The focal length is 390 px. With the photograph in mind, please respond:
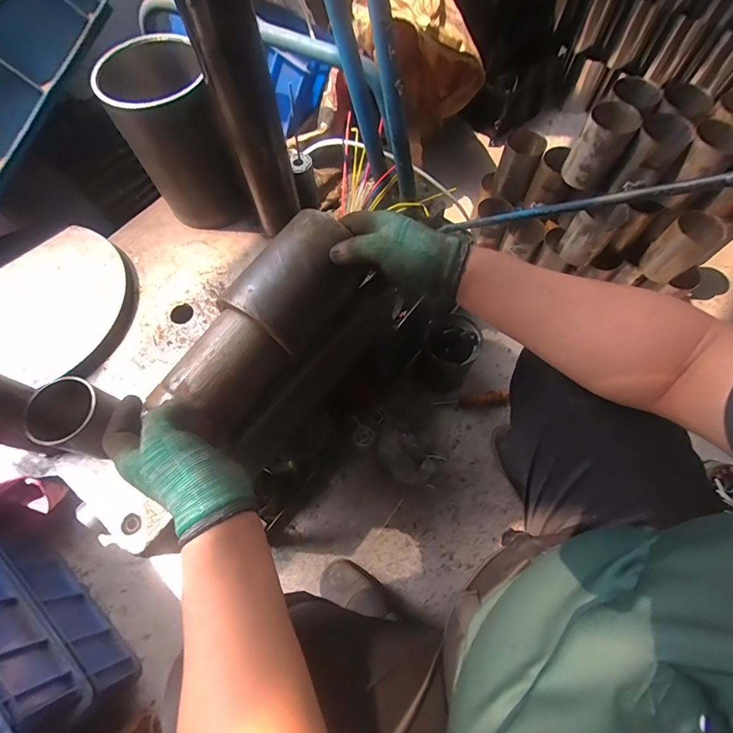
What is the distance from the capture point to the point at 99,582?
79.5 centimetres

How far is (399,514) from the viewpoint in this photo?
83.7 centimetres

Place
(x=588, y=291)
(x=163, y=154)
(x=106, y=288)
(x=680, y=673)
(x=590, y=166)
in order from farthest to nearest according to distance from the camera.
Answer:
(x=590, y=166) → (x=106, y=288) → (x=163, y=154) → (x=588, y=291) → (x=680, y=673)

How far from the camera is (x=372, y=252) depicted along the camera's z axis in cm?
39.1

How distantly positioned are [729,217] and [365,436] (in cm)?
86.2

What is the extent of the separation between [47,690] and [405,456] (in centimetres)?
67.4

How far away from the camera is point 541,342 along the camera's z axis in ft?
1.312

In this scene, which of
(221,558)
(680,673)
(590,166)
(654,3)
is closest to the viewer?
(680,673)

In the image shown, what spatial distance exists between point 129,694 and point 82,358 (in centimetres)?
61.9

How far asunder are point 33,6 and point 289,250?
42.8cm

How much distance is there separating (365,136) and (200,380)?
44.3 centimetres

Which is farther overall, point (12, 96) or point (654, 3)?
point (654, 3)

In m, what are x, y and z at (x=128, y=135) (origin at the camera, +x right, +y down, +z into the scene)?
(-0.284, -0.275, 0.464)

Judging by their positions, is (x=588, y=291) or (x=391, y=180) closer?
(x=588, y=291)

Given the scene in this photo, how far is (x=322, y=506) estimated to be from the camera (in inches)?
33.32

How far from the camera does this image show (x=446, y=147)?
4.096 feet

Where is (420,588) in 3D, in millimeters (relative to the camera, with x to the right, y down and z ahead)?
(108, 442, 777)

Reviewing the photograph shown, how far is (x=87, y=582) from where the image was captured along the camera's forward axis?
0.791 meters

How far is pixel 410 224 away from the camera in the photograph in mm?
394

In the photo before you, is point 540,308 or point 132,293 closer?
point 540,308

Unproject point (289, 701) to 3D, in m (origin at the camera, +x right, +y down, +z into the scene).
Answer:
(-0.057, 0.245, 0.285)

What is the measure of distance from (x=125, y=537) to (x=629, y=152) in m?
1.044

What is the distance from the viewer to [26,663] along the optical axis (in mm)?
583
